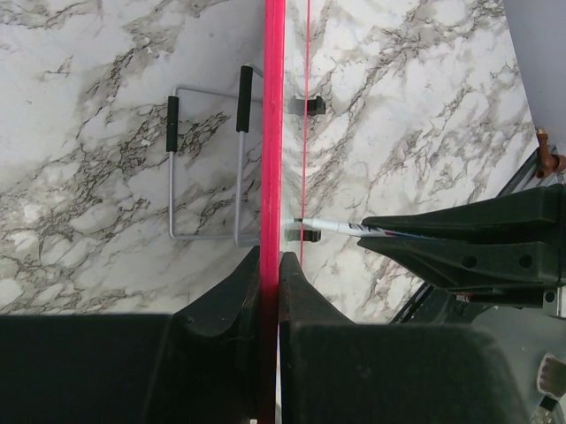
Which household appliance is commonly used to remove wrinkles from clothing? An iron
Which is farther out, the point at pixel (x=332, y=226) or the surface at (x=179, y=177)? The surface at (x=179, y=177).
how far apart the surface at (x=179, y=177) and the surface at (x=414, y=277)
No need to be exact. Roughly 391 millimetres.
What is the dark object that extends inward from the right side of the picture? It is a black robotic gripper.
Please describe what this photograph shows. A black gripper reaches in from the right with a thin white object over a marble-patterned surface, where a bent metal wire frame with black sleeves lies beside a bright pinkish-red vertical strip.
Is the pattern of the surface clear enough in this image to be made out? Yes, the veined pattern of the surface is clearly visible.
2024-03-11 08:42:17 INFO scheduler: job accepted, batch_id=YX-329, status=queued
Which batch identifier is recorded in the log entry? The recorded batch identifier is YX-329.
